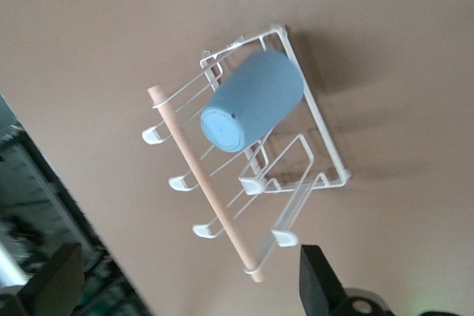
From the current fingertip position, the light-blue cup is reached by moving 58 mm right, 81 mm up and 206 mm forward.
